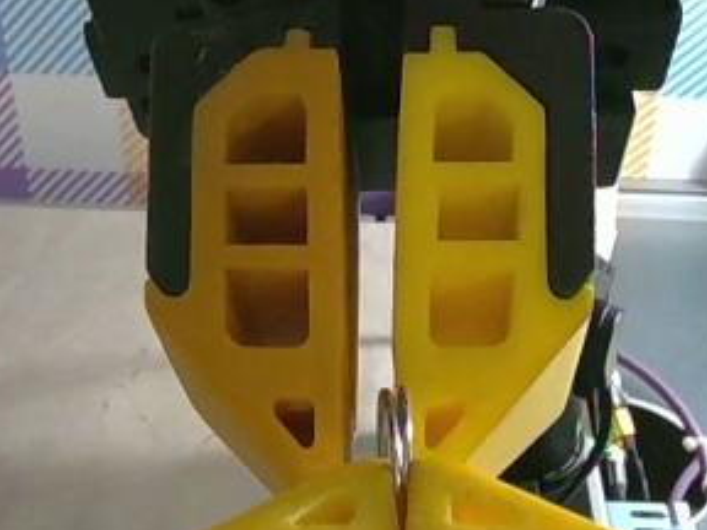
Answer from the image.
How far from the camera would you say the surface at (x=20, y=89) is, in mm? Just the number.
797
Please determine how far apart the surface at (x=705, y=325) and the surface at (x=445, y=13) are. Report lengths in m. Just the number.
0.549
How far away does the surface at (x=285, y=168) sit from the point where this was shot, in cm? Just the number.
12.9
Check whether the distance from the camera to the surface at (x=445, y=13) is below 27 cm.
Yes
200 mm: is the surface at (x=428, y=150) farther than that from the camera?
No
